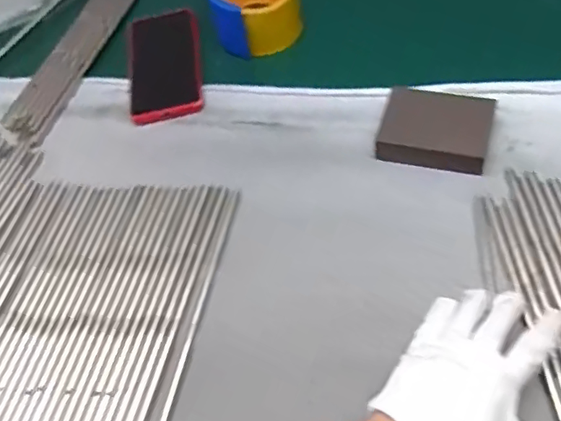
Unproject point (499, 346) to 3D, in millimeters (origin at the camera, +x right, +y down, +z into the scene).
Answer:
(151, 93, 362)

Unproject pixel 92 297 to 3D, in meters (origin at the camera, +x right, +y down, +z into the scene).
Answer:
(-0.157, 0.075, 0.476)

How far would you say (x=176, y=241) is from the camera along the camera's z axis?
1.635ft

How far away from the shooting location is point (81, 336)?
0.456m

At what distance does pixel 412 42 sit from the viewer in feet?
3.587

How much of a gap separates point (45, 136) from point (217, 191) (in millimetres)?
211

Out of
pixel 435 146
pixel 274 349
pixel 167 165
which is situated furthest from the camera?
pixel 167 165

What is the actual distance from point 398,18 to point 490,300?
0.820 m

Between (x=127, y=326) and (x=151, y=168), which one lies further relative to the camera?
(x=151, y=168)

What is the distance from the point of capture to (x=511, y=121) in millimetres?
500

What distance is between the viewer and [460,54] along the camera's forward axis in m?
1.076

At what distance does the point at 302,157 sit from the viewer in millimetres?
529

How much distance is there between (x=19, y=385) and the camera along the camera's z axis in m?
0.437

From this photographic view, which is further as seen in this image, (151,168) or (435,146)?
(151,168)

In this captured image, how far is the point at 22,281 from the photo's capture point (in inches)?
19.54

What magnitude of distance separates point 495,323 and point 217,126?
334 millimetres

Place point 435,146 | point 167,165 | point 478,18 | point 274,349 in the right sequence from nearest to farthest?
1. point 274,349
2. point 435,146
3. point 167,165
4. point 478,18

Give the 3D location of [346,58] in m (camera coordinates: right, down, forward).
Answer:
(0.128, -0.282, 1.087)

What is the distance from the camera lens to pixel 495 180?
471mm

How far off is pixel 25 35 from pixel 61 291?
37.0 centimetres

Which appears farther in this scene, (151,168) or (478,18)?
(478,18)

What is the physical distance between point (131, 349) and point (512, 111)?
0.391m

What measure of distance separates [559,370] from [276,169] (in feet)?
0.962
